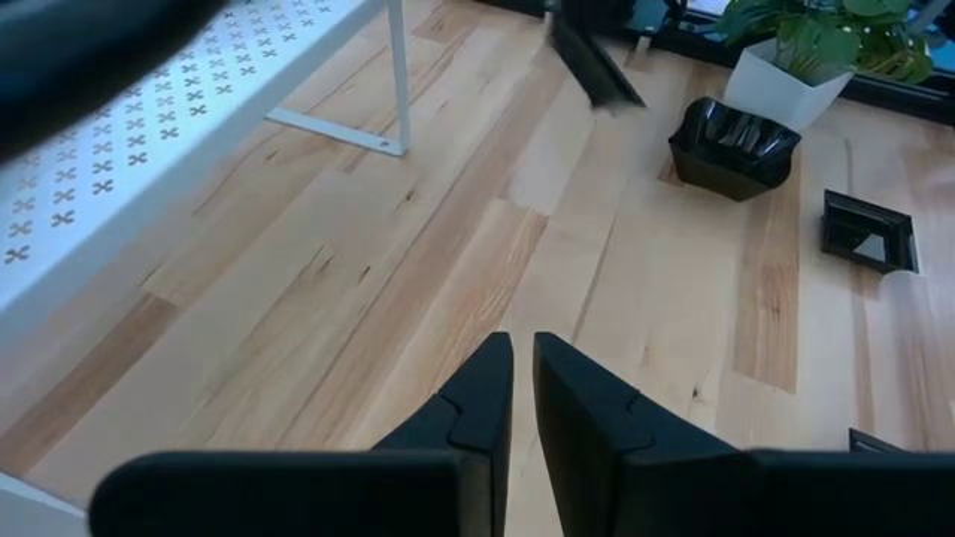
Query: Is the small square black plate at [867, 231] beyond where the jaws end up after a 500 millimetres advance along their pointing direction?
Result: No.
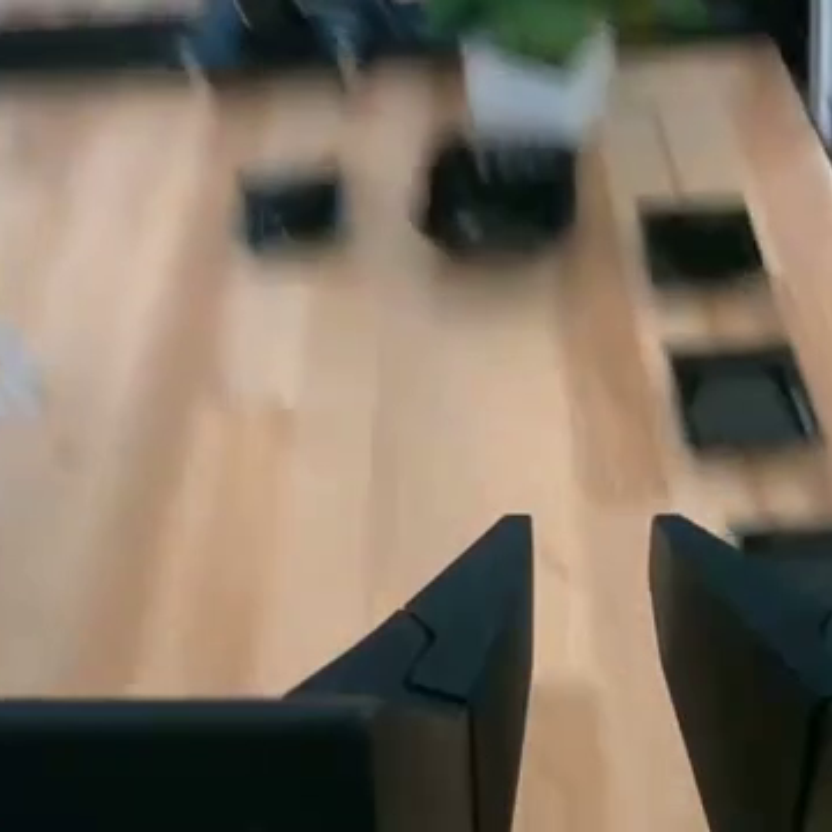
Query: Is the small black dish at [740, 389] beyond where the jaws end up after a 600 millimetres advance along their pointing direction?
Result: No.
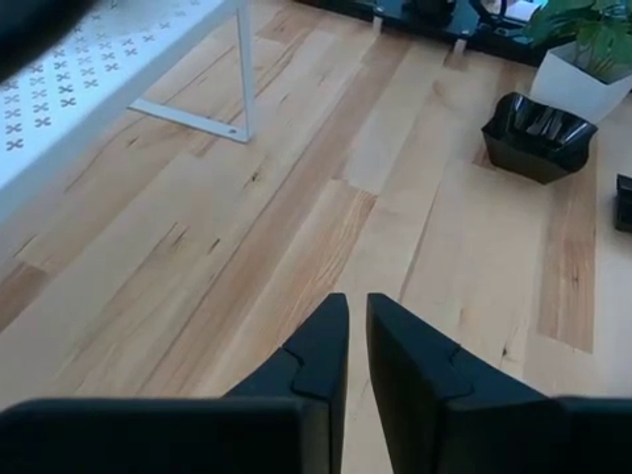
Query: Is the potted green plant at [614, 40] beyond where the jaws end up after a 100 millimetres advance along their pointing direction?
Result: Yes.
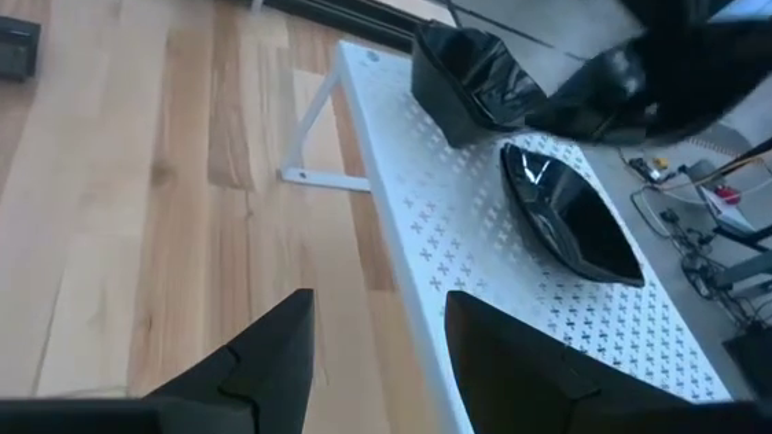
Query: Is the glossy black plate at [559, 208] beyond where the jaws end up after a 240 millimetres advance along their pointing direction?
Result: No.
